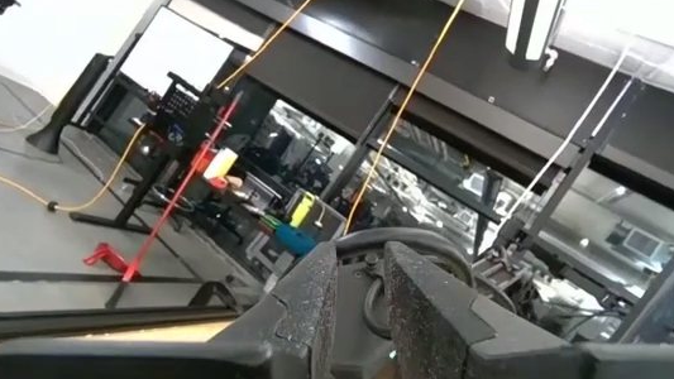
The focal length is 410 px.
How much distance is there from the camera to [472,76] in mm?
3430

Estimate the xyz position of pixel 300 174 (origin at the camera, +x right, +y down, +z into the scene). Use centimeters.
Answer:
(-33.2, -13.1, 366.2)

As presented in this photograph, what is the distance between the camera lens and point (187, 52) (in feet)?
11.496

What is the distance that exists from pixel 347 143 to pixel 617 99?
2.150 metres

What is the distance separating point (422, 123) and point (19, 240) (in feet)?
9.778

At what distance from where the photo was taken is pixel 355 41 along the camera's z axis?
3680 mm

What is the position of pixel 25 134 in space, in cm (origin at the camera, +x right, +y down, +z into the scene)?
(-227.3, -40.2, 286.4)

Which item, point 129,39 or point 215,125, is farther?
point 129,39

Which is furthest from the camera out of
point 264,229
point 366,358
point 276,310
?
point 264,229

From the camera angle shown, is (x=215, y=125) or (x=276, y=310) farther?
(x=215, y=125)

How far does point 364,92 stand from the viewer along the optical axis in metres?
3.688

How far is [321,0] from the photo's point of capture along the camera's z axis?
12.503 feet

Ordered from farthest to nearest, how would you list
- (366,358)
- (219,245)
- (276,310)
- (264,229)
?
1. (219,245)
2. (264,229)
3. (366,358)
4. (276,310)

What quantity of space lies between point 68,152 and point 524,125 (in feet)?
11.950

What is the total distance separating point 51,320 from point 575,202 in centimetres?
391.8

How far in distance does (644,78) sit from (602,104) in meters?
0.300

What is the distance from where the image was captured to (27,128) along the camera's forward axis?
2.956 meters

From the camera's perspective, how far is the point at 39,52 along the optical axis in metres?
3.345

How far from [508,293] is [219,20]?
13.366 feet

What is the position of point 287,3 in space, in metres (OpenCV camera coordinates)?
(-0.470, -1.769, 3.836)

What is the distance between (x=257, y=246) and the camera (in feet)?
9.908

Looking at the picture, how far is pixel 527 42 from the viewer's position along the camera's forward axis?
99.23 inches
